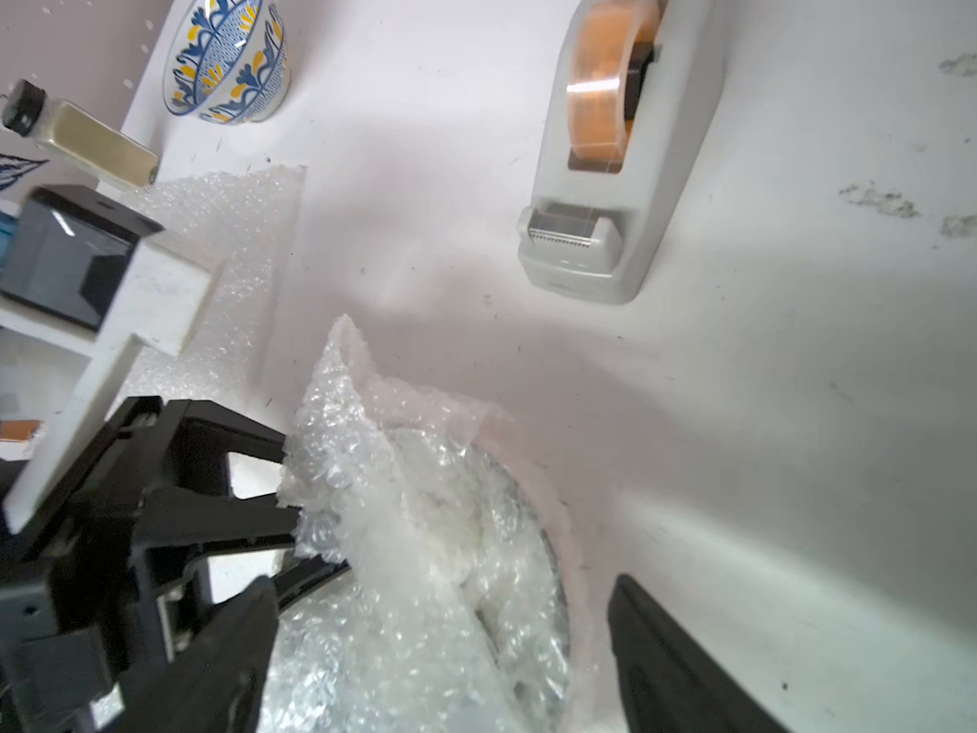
| end effector aim correction toward the grey tape dispenser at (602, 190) | Right 0.06 m; up 0.07 m. |
| the grey tape dispenser distance to camera | 0.16 m. |
